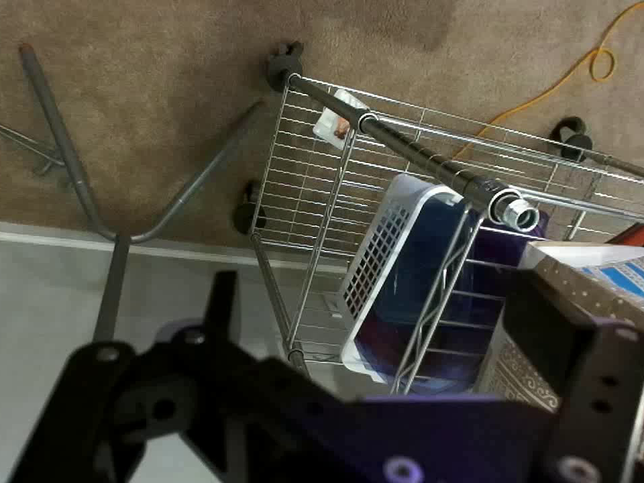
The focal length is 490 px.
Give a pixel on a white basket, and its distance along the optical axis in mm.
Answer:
[381, 249], 641 mm

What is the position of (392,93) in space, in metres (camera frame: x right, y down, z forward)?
(0.194, -0.412, 1.388)

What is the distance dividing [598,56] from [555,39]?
0.16 meters

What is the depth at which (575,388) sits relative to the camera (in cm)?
9.5

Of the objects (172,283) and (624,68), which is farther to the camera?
(624,68)

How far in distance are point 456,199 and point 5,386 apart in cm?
74.7

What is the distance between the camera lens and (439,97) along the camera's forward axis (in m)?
1.43

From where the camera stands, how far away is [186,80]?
1221 millimetres

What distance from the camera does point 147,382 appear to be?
107mm

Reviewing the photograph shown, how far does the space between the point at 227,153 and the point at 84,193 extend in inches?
13.86

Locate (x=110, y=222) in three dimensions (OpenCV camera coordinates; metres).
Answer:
(-0.579, -0.052, 1.304)

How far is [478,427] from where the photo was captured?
91 mm

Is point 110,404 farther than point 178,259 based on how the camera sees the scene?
No

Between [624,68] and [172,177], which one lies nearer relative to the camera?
[172,177]

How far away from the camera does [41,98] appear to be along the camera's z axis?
1.08 metres

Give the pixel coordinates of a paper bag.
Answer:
[643, 288]

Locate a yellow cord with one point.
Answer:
(556, 84)

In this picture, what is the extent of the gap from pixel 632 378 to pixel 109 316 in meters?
0.76

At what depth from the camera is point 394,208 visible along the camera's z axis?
64.1cm

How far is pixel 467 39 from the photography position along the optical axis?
1384 millimetres

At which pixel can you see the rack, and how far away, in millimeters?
(280, 200), 1412 millimeters
